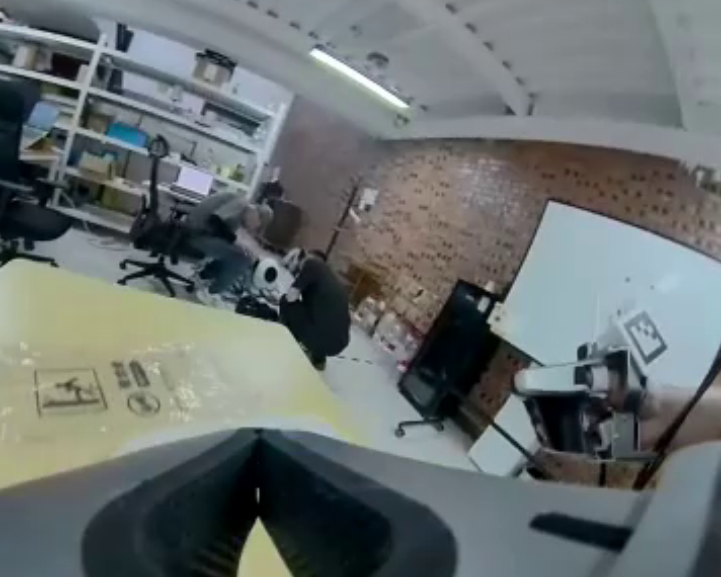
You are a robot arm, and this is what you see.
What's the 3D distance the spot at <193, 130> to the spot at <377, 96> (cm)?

247.9 cm

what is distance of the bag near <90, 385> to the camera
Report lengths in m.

0.244 m

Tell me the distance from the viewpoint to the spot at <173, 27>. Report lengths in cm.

227.5 cm

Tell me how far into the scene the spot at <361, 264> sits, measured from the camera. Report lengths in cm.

419.1 cm

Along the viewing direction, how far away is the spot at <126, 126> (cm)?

217.0 cm

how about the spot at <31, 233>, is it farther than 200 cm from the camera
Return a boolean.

false

